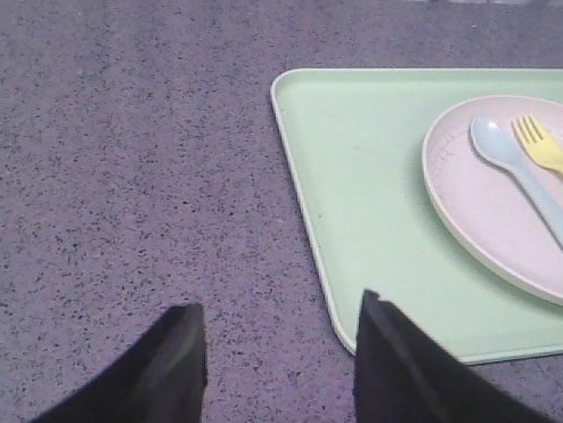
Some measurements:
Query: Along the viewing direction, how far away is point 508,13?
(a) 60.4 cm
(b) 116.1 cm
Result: (a) 60.4 cm
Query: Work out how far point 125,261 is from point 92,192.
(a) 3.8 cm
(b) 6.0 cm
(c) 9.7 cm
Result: (b) 6.0 cm
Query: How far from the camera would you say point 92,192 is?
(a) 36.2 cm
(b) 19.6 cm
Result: (a) 36.2 cm
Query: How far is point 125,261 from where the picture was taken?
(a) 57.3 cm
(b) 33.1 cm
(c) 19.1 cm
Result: (b) 33.1 cm
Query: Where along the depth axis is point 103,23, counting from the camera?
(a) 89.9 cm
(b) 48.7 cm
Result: (b) 48.7 cm
